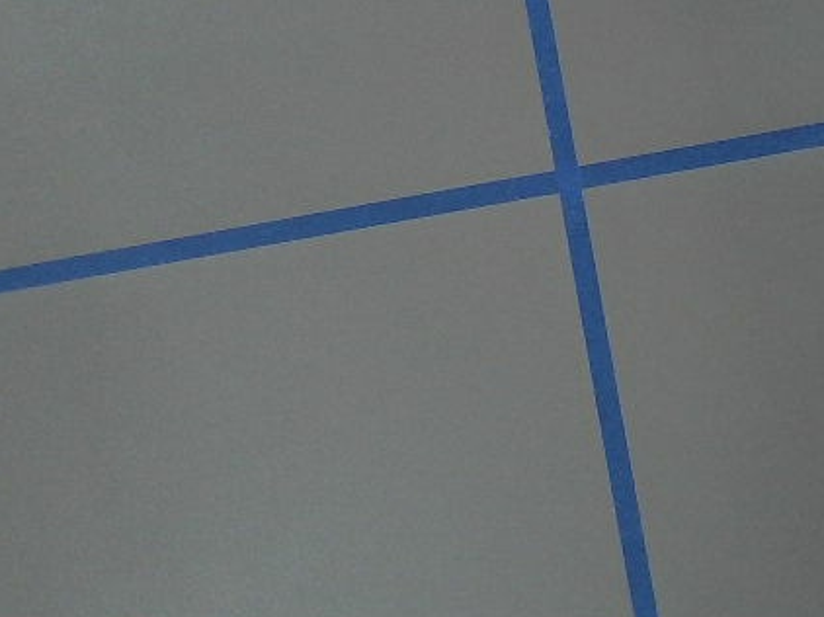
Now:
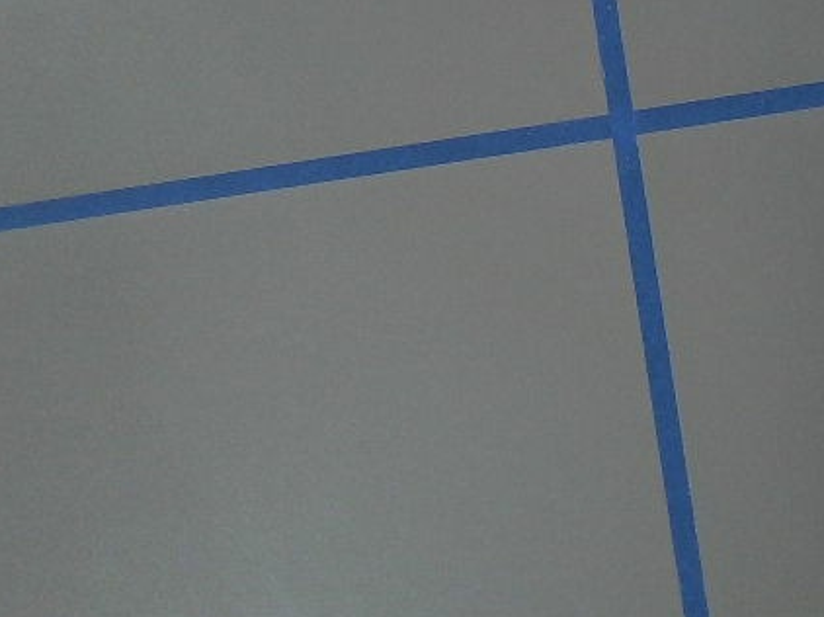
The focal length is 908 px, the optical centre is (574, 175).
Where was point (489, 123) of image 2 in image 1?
[442, 182]
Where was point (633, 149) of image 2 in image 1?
[579, 202]
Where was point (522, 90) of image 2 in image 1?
[472, 149]
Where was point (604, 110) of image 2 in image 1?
[550, 167]
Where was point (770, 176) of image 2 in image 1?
[709, 225]
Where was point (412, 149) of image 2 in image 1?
[370, 208]
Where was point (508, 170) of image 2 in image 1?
[461, 226]
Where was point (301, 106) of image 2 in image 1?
[262, 170]
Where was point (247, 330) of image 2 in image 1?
[214, 386]
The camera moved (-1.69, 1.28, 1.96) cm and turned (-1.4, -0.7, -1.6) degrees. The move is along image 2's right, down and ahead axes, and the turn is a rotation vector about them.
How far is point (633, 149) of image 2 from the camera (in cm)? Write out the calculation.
In image 1: (579, 202)
Lens distortion: small
Corrected for the turn = (579, 202) rotated by (1.4, 0.7, 1.6) degrees = (590, 180)
Parallax in x = 590 − 633 = -43 px
Pixels from centre = 590 − 574 = 16 px
Depth = (focal length × move right − pixels from centre × move ahead) / parallax = (908 × (-1.69) − 16 × 1.96) / (-43) = (-1534.52 − 31.36) / (-43) = -1565.88 / (-43) = 36.4 cm
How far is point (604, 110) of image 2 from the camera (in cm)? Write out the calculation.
In image 1: (550, 167)
Lens distortion: small
Corrected for the turn = (550, 167) rotated by (1.4, 0.7, 1.6) degrees = (562, 144)
Parallax in x = 562 − 604 = -42 px
Pixels from centre = 562 − 574 = -12 px
Depth = (focal length × move right − pixels from centre × move ahead) / parallax = (908 × (-1.69) − (-12) × 1.96) / (-42) = (-1534.52 − (-23.52)) / (-42) = -1511 / (-42) = 36.0 cm
